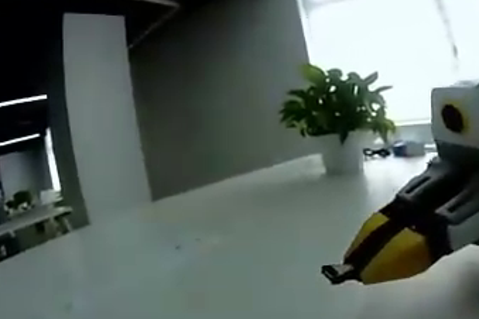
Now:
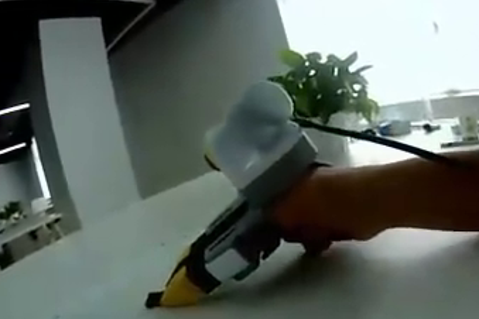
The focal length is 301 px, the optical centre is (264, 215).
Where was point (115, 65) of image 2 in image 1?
[135, 65]
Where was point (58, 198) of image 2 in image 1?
[68, 192]
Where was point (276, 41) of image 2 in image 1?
[297, 55]
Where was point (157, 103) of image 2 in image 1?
[174, 107]
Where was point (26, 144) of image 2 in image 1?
[39, 135]
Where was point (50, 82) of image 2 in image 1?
[69, 76]
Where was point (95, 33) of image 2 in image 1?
[118, 31]
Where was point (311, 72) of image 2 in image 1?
[331, 89]
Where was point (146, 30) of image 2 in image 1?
[168, 32]
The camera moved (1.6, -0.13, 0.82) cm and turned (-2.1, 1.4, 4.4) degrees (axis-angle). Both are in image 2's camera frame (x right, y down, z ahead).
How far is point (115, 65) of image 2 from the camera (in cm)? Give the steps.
Match in image 1: (135, 65)
Lens distortion: too large to triangulate
Depth by eye ≈ 314.9 cm
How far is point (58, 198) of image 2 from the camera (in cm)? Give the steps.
Match in image 1: (68, 192)
Lens distortion: too large to triangulate
Depth by eye ≈ 233.9 cm
